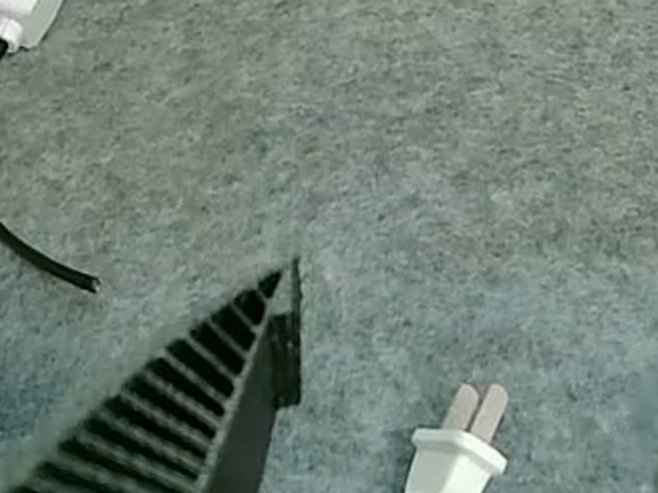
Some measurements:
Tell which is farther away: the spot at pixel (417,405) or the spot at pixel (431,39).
The spot at pixel (431,39).

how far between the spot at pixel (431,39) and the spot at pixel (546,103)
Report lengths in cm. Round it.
5 cm.

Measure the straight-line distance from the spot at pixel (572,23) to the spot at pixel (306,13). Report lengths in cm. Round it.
10 cm.

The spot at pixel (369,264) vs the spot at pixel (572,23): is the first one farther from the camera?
No.

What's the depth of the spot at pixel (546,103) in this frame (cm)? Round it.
29 cm.

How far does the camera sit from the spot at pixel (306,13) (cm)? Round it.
33 cm.

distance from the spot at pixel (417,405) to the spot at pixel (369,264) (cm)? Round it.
5 cm.

